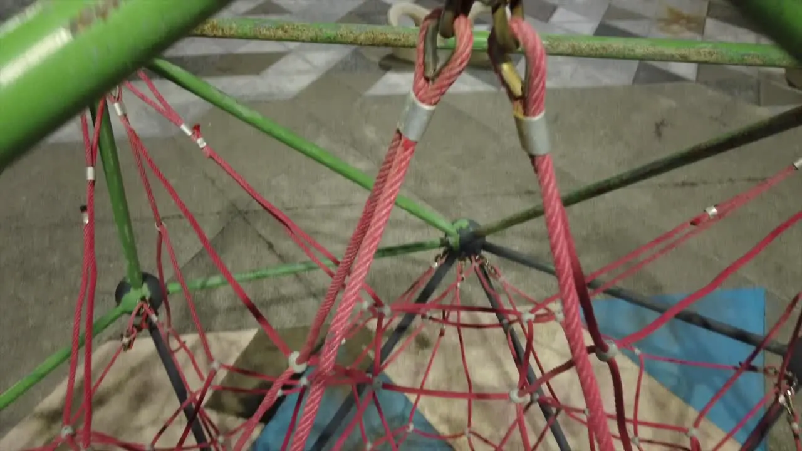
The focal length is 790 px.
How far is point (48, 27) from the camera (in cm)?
103.5
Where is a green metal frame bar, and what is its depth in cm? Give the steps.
Position in the image: (291, 139)
Opposite edges: (153, 62), (456, 233)
Span in pixels = sqrt((456 - 153)^2 + (233 - 62)^2) = 348 px
Real span ≈ 90.9 cm
Depth = focal length * real span / span in pixels = 790 * 90.9 / 348 = 206.4 cm
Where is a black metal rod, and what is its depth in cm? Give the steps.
Position in the image: (645, 302)
Opposite edges: (484, 247), (784, 351)
Span in pixels = sqrt((784 - 484)^2 + (351 - 247)^2) = 318 px
Real span ≈ 94.0 cm
Depth = focal length * real span / span in pixels = 790 * 94.0 / 318 = 233.5 cm
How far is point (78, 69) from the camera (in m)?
1.05
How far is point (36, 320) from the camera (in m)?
3.25
